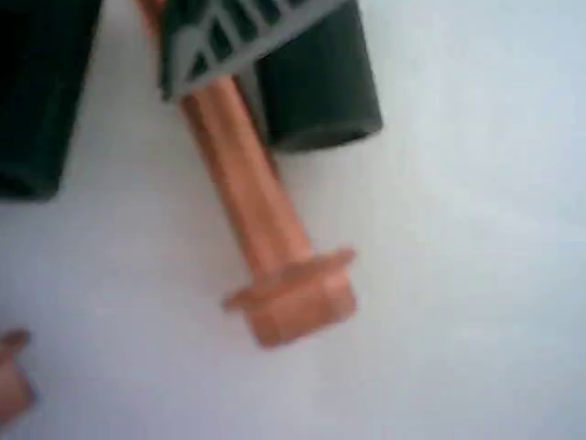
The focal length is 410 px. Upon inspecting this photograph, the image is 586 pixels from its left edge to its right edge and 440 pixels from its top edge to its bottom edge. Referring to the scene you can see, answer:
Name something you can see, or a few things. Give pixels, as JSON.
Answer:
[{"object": "dark sleeve", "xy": [321, 82]}, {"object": "copper bolt", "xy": [275, 274]}]

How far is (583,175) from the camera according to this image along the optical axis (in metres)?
0.146

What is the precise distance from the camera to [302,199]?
0.163 metres

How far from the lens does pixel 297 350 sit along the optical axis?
0.568ft

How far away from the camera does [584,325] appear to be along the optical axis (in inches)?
5.98

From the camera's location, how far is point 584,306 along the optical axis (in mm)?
151

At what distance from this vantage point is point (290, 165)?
0.162m

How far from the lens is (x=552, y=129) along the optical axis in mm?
145
